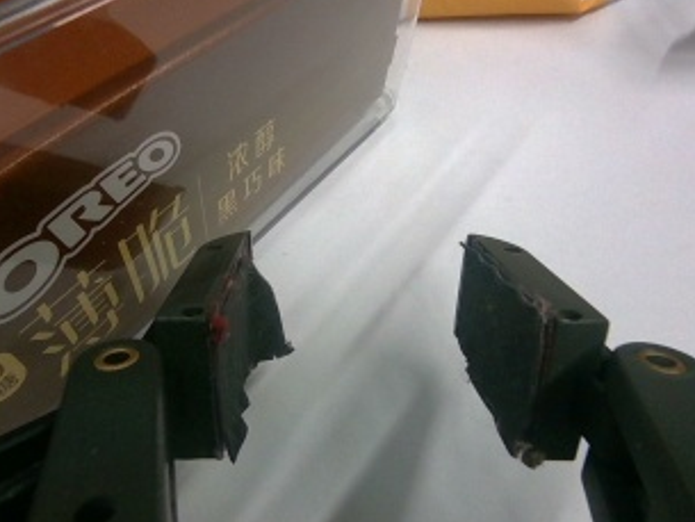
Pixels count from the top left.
How far is the spot at pixel 447,413 from where the picture was taken, in cm? Reply in plain English.
I'd estimate 11.4 centimeters.
Compare the depth of the brown Oreo box at pixel 60,201 and the spot at pixel 388,495. Which is farther? Reply in plain English.
The farther one is the spot at pixel 388,495.
Determine whether the spot at pixel 507,17 is positioned at a distance of less than 10 centimeters from the camera. (Y/N)
N
Depth of the spot at pixel 388,306 from the viewer, in cm? Reply in plain English.
Depth: 12.8 centimeters.
Kindly provide the distance between the spot at pixel 447,413 and the brown Oreo box at pixel 60,201. (Unit: cm) Reply in plain English.
Just about 9.0 centimeters.
For my depth test, please say which of the spot at pixel 151,169 and the spot at pixel 315,39 is the farther object. Reply in plain English.
The spot at pixel 315,39 is deeper.
How far does the camera sit from the spot at pixel 409,281, in cm? Reply in plain English.
13.3 centimeters, roughly.
